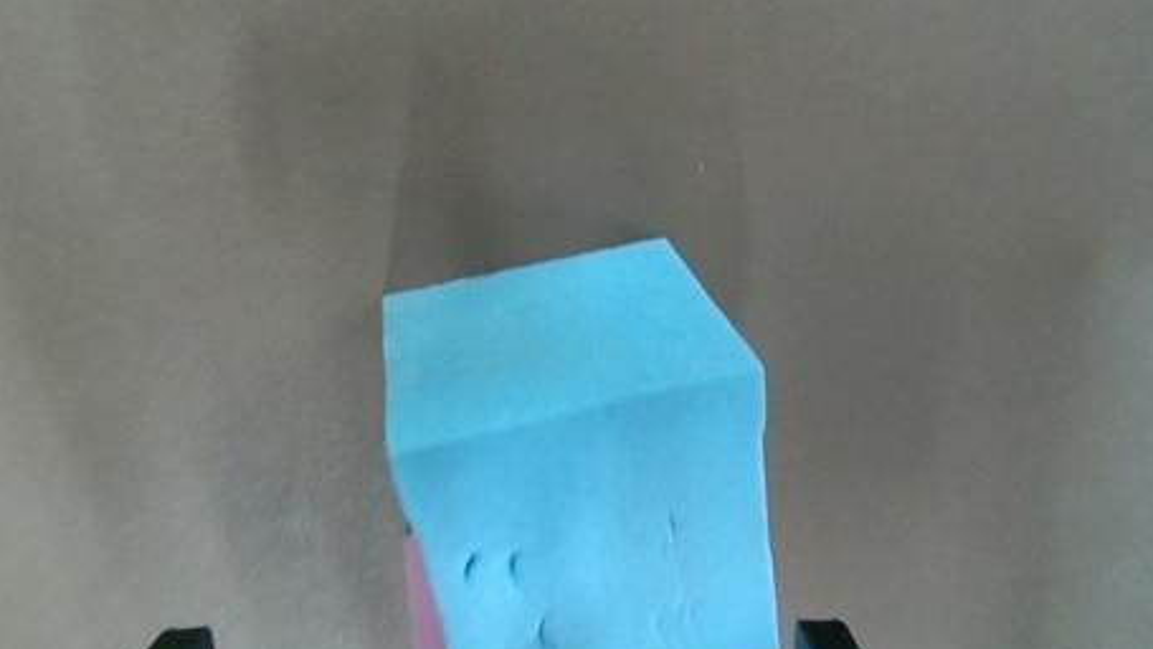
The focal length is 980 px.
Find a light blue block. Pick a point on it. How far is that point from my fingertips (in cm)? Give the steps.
Where the fingertips would meet: at (506, 640), depth ≈ 16.4 cm
Light blue block: at (573, 399), depth ≈ 14.5 cm
Ahead = object depth - fingertip depth = 14.5 - 16.4 = -1.9 cm
Right of the fingertips ≈ 1.1 cm
Down from the fingertips ≈ -4.3 cm
Distance = √(ahead² + right² + down²) = √((-1.9)² + 1.1² + (-4.3)²) = 4.8 cm
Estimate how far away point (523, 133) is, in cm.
18.7
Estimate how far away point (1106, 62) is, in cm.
20.3
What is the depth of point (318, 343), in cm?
19.7
